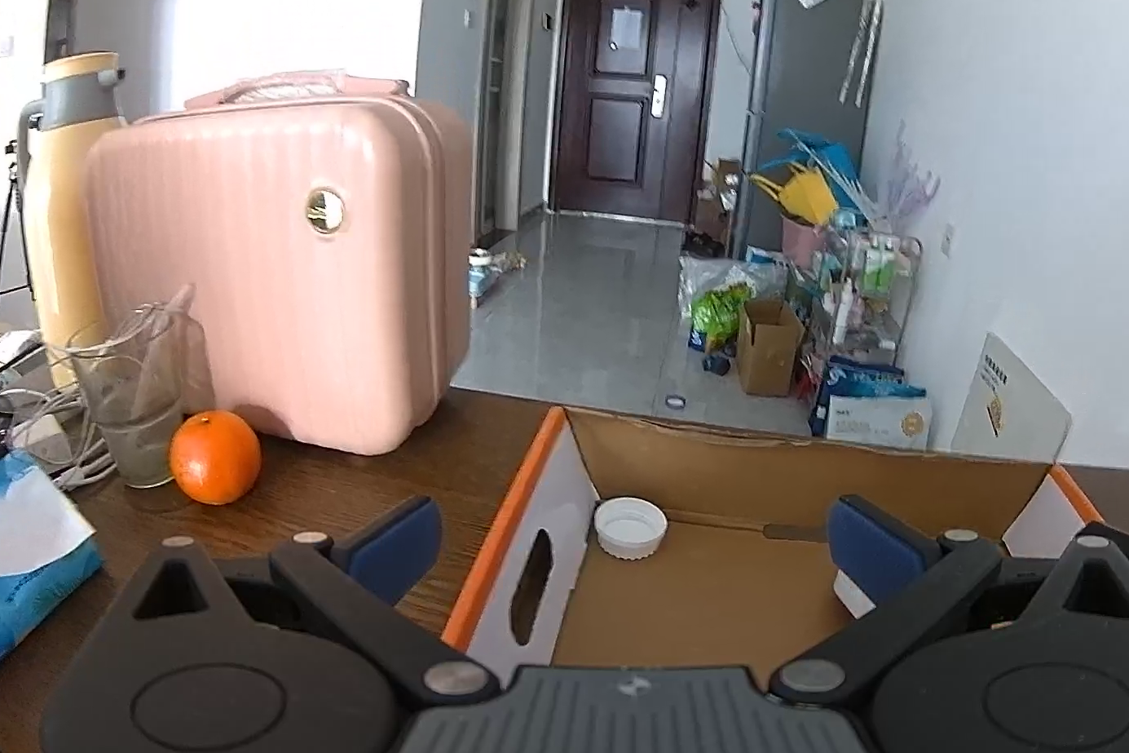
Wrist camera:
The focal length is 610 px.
<question>Pulling the pink case at pixel (274, 264) to centre it in the picture: is the leading edge its left or right side?
Options: left | right</question>
<answer>right</answer>
<question>Of the two upright gridlines in a rule-of-thirds overlay, which one, right or left, is more distant from the pink case at pixel (274, 264)?
Options: right | left</question>
<answer>right</answer>
